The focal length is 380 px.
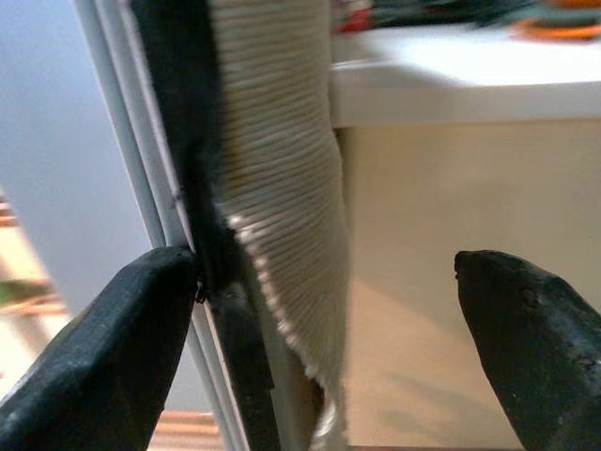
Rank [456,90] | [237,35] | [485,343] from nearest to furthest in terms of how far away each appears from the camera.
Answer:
[237,35]
[485,343]
[456,90]

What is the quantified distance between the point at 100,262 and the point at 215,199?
0.181ft

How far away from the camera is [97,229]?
102 millimetres

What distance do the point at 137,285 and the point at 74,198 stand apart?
0.044m

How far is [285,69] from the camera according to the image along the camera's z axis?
0.227ft

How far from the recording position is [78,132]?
88mm

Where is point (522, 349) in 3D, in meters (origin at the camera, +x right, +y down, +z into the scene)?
(0.043, 0.025, 0.071)

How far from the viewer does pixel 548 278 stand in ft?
0.241

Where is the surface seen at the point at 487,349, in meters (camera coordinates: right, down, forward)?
(0.043, 0.029, 0.085)

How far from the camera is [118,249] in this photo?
104mm

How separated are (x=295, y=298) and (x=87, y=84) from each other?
0.065 metres

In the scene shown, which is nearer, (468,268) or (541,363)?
(541,363)

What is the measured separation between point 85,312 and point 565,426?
0.082 m

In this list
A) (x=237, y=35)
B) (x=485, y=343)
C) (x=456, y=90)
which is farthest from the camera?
(x=456, y=90)

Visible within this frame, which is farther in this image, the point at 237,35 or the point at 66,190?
the point at 66,190

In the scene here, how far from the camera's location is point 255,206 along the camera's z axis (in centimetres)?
7.5

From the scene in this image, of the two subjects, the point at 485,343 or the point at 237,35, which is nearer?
the point at 237,35

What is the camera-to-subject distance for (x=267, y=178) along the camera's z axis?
0.241 feet

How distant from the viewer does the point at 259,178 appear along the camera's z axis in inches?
2.88

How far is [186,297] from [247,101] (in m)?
0.044

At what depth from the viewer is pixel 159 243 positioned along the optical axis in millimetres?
96

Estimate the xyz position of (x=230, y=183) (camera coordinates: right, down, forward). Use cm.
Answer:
(-1.3, -0.7, 7.3)
